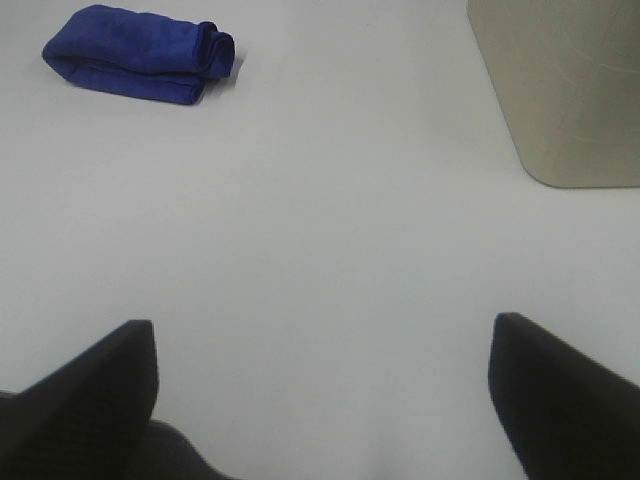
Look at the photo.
Check which of pixel (4, 46) and pixel (191, 253) is farther from the camera. Return JSON.
Answer:
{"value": "pixel (4, 46)"}
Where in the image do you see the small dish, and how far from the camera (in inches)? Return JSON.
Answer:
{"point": null, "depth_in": null}
Point to the beige box, then give the depth in inches. Return JSON.
Answer:
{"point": [560, 90], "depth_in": 15}
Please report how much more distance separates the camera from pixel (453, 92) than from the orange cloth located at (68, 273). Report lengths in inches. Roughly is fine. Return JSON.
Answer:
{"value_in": null}
